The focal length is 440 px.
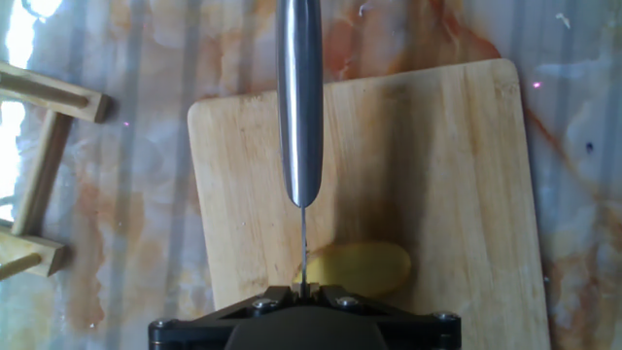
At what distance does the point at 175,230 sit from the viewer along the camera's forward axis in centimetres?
32.1

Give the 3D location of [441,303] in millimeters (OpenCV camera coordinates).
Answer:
(92, 95, 316)

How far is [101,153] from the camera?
31.6 cm

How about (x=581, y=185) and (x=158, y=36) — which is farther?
(x=581, y=185)

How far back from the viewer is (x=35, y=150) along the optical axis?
31.3 cm

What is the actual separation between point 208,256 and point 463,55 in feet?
0.769

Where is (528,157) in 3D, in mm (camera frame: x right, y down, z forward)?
(162, -11, 333)

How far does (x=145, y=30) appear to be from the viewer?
0.315 metres

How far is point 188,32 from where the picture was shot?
31.6 centimetres

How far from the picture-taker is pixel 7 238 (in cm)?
30.2

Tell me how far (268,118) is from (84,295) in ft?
0.607

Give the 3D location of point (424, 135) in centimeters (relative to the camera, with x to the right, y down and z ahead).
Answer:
(7.8, -2.5, 31.0)

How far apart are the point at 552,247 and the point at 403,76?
0.572 feet

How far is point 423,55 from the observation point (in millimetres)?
325

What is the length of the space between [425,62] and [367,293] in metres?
0.172

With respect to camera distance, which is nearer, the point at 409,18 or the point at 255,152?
the point at 255,152

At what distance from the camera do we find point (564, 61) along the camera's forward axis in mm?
332

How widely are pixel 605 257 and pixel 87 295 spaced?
389 millimetres

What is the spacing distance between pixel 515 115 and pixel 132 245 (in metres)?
0.290

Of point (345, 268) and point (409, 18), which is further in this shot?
point (409, 18)

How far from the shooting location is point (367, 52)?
323 millimetres
